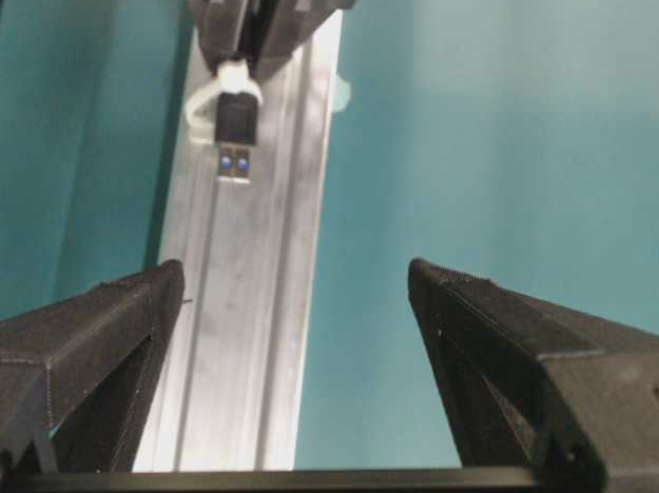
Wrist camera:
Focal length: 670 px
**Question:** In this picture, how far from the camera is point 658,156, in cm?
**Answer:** 32 centimeters, roughly.

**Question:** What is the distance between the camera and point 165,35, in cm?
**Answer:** The camera is 29 centimeters from point 165,35.

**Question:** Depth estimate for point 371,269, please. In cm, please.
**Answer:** Looks like 29 centimeters.

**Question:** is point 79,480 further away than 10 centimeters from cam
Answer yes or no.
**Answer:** No.

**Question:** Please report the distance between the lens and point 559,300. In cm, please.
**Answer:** Roughly 30 centimeters.

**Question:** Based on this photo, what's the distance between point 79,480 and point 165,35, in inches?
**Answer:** It's about 10 inches.

